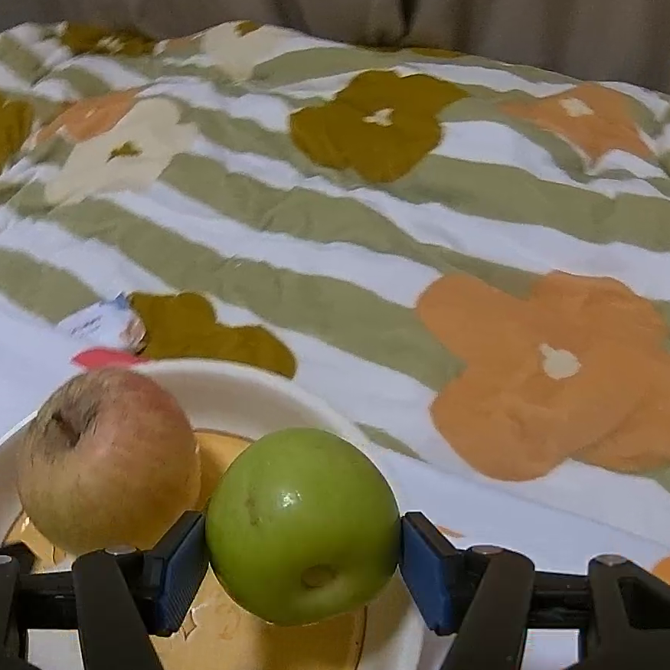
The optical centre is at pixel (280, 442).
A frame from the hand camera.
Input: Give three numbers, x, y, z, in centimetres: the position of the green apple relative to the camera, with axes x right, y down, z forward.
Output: 0.1, 2.8, 12.1
